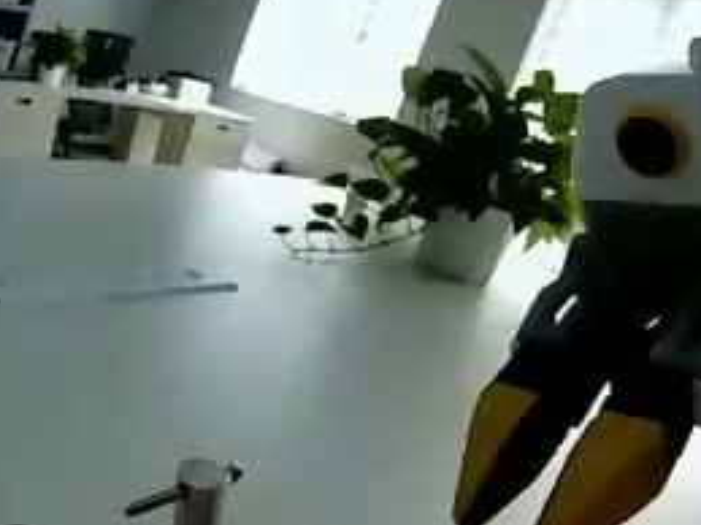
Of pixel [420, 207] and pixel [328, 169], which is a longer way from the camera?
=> Pixel [328, 169].
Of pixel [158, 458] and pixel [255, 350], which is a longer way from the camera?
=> Pixel [255, 350].
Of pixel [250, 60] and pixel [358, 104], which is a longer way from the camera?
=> Pixel [250, 60].
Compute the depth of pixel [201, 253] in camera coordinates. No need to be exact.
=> 0.66 metres.
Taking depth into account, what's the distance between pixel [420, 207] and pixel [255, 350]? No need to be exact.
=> 0.42 metres.
